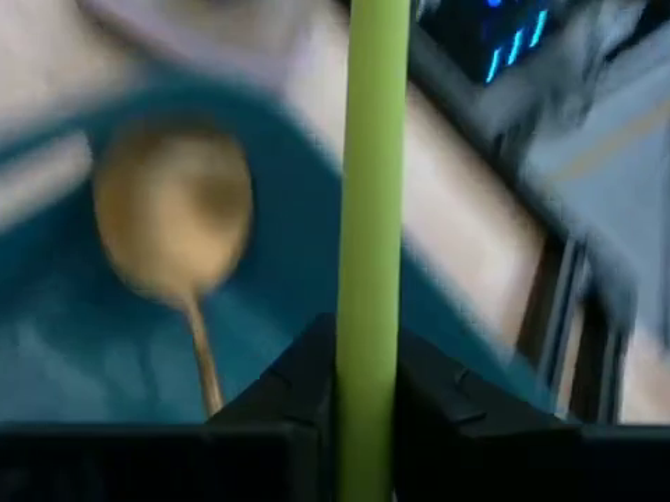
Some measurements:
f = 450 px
What depth would a depth sensor at the camera report for the spot at (503, 402)?
Answer:
About 6.5 cm.
How far away from the viewer does the spot at (380, 60) sit?
Answer:
About 7.5 cm.
Tell me the distance from the camera to the spot at (341, 407).
Answer:
About 7.5 cm.
Of the spot at (586, 357) and the spot at (179, 24), which has the smaller depth?
Answer:
The spot at (179, 24).
Distance of the spot at (95, 371) from the lens?
Answer:
About 15.7 cm.
Depth estimate for the spot at (344, 477), please.
Answer:
About 7.3 cm.
